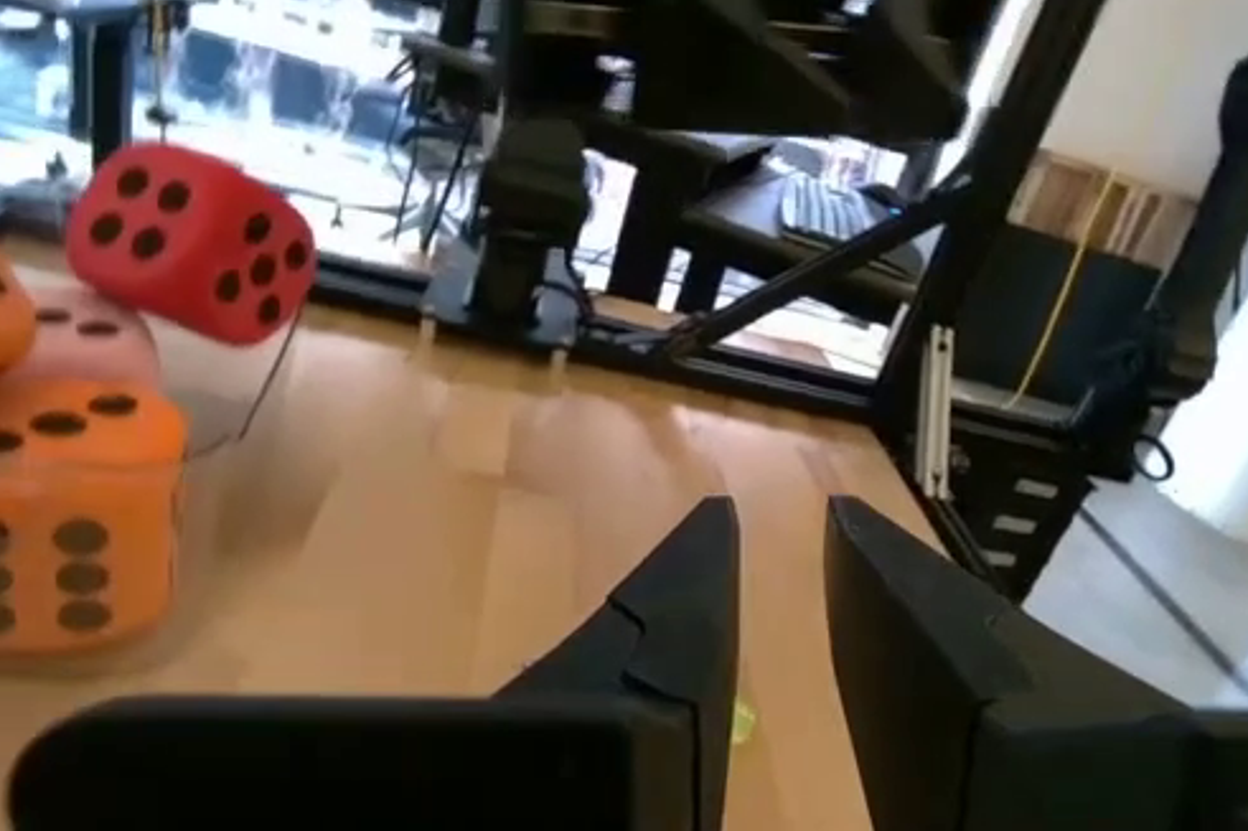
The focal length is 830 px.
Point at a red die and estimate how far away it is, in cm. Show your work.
Position in the image: (186, 240)
Edge pixels: (164, 317), (225, 163)
Size in the image = √((225 - 164)² + (317 - 163)²) = 166 px
True size ≈ 8.2 cm
Depth = focal length · true size / size in the image = 830 · 8.2 / 166 = 41.0 cm
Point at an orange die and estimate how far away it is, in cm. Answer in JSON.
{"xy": [39, 486], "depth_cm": 29.3}
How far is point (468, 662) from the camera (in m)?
0.400
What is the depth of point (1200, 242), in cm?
73.7
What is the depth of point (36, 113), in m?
2.778
